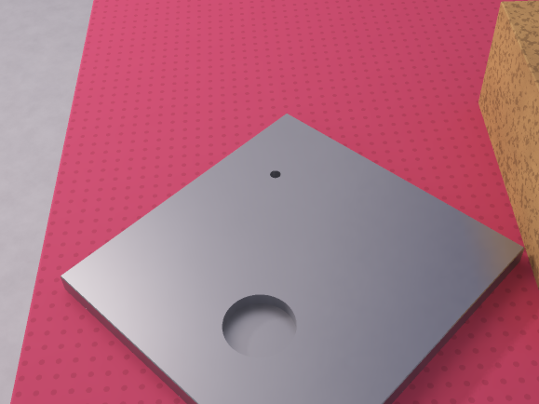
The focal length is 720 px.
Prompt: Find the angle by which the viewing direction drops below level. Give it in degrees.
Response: approx. 46°

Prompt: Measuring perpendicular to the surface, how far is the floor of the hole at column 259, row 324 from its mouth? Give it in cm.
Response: approx. 0.9 cm

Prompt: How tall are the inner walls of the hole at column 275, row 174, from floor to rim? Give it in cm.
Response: approx. 0.6 cm

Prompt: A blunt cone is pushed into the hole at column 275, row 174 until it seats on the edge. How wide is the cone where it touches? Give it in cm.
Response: approx. 0.8 cm

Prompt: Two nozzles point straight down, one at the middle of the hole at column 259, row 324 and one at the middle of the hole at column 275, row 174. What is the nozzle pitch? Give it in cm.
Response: approx. 12.7 cm

